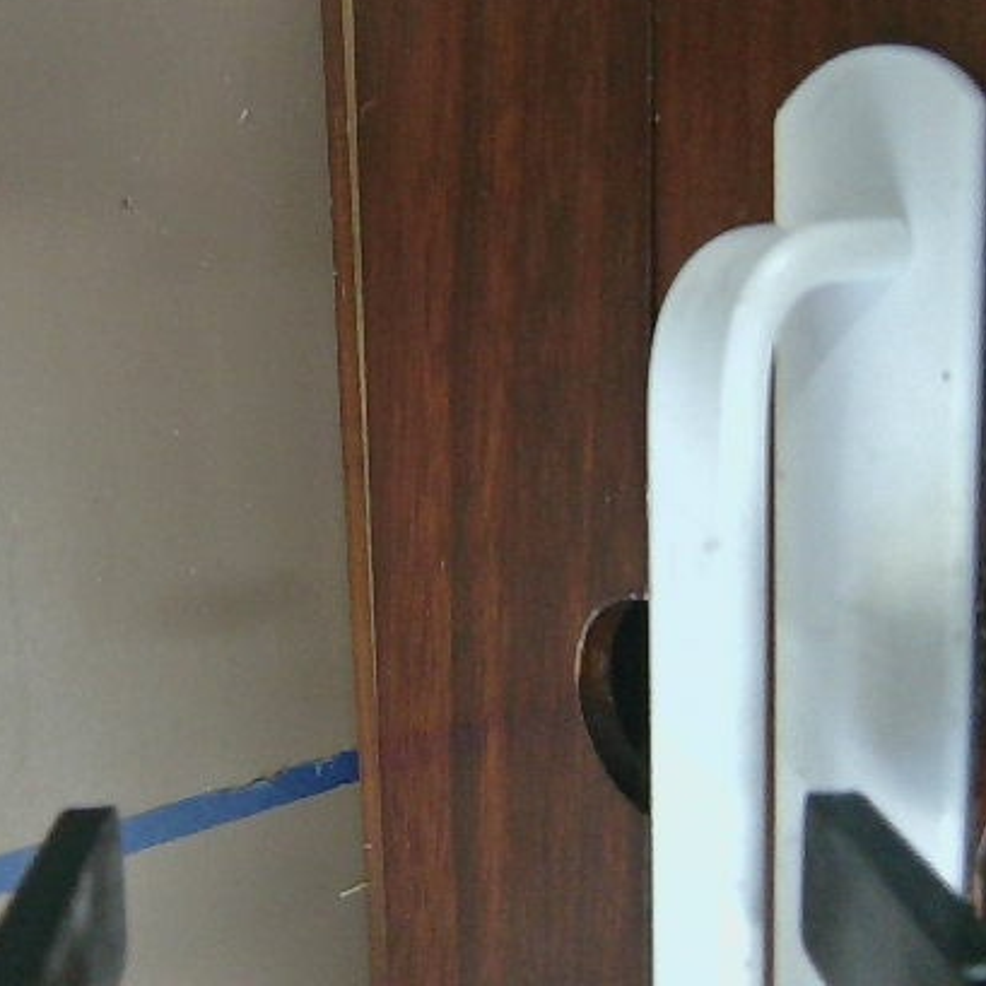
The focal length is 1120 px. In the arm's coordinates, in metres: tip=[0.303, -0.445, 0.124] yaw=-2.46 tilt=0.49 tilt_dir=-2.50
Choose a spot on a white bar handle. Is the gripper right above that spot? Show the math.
White bar handle: at (707, 625)
Spot straight below the gripper: (179, 598)
Error right in the image: about 0.018 m
Error up in the image: about 0.035 m, after correcting for the viewing angle (in raw pixels, the point is below the landing spot)
Image right, in the arm's axes = (cos(yaw), sin(yaw)) = (cos(-2.46), sin(-2.46)) = (-0.777, -0.630)
Image up, in the arm's axes = (-sin(yaw), cos(yaw)) = (0.630, -0.777)
Move = error right * image right + error up * image up = 0.018 * (-0.777, -0.630) + 0.035 * (0.630, -0.777) = (0.008, -0.039) m
New position = tip + move = (0.303, -0.445) + (0.008, -0.039) = (0.311, -0.484) m
Length of the move = sqrt(0.008^2 + (-0.039)^2) = 0.040 m
Lined up (within 0.02 m)? 0.040 >= 0.02, so no
